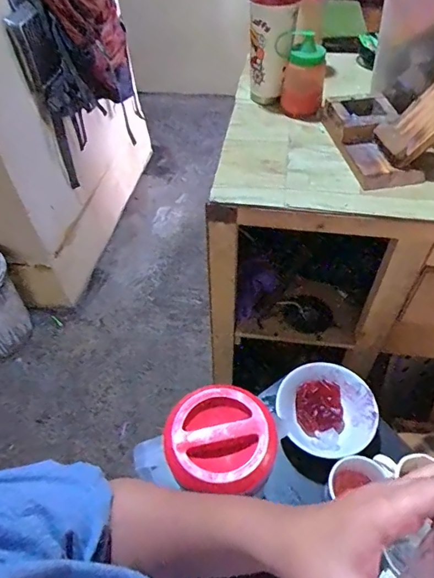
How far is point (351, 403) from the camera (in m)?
0.69
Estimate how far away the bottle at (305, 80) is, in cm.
75.4
